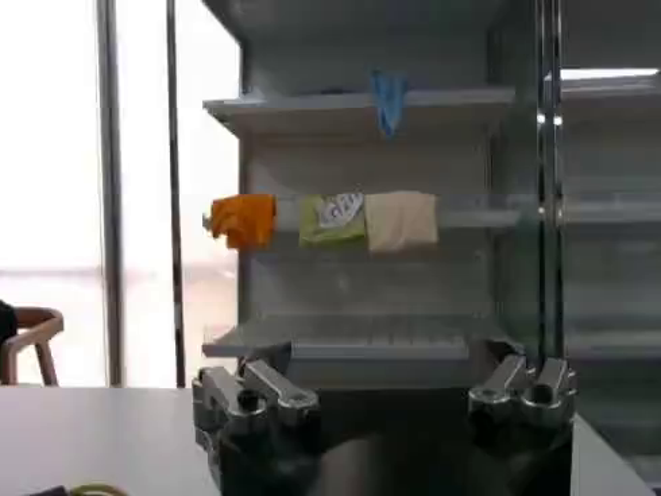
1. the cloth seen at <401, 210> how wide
0.6 feet
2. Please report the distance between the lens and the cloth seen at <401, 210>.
4.0 feet
